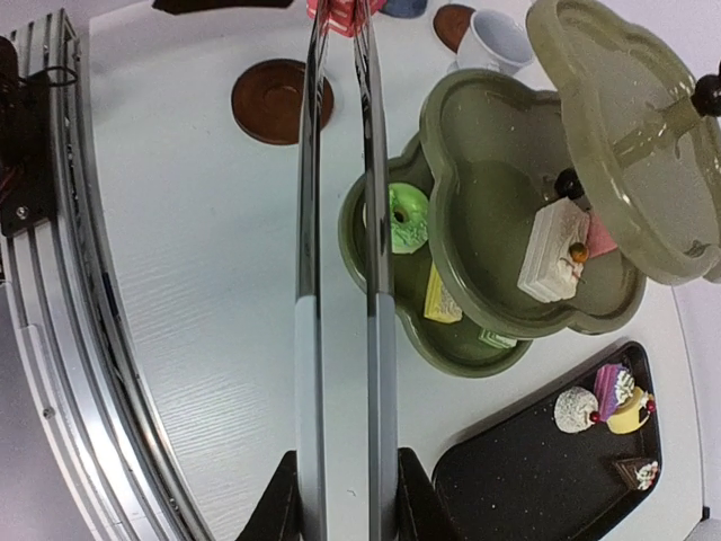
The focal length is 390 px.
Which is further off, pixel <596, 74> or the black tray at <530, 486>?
The black tray at <530, 486> lies farther out.
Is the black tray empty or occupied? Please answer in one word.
Occupied
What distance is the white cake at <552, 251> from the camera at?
Maybe 22.5 cm.
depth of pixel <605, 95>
15.8 cm or so.
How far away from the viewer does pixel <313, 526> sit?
6.4 cm from the camera.
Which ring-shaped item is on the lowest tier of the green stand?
A green doughnut is on the lowest tier of the green stand.
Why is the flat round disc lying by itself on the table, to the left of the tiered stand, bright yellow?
The flat round disc is not bright yellow; it is brown.
